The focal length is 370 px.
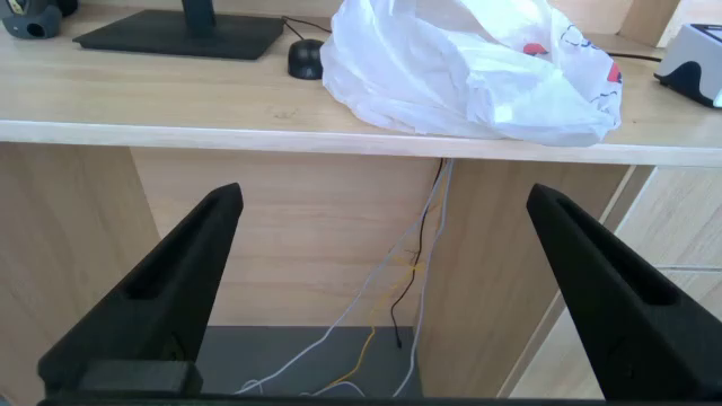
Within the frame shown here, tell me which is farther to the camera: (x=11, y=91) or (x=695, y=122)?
(x=695, y=122)

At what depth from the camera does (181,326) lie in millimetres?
83

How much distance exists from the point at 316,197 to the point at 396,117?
0.604 m

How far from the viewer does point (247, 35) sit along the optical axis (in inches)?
20.23

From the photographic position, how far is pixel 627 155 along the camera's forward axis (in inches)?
13.46

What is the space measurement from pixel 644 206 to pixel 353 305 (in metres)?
0.878

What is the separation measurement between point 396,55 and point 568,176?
289mm

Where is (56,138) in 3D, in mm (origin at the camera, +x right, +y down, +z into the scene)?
(-255, -58, 304)

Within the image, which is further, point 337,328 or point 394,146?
point 337,328

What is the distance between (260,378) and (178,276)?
113.0cm

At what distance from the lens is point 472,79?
21.6 cm

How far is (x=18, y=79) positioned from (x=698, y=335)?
21.07 inches

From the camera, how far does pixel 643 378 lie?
7.5 centimetres

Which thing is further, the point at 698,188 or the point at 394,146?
the point at 698,188

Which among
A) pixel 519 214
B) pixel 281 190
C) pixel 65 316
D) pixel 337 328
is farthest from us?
pixel 337 328

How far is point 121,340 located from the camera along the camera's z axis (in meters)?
0.068

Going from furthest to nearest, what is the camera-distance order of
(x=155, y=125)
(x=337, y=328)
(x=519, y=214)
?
(x=337, y=328) → (x=519, y=214) → (x=155, y=125)

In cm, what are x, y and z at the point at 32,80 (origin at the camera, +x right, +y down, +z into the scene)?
(-33.4, -12.9, 36.8)

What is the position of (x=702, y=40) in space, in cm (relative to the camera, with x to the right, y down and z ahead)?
(40.0, -19.4, 41.6)

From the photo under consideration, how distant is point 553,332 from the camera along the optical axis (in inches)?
18.99

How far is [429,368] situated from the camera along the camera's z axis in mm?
1015

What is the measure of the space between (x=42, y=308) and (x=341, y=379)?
0.755 metres

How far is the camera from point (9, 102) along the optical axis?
1.070 feet
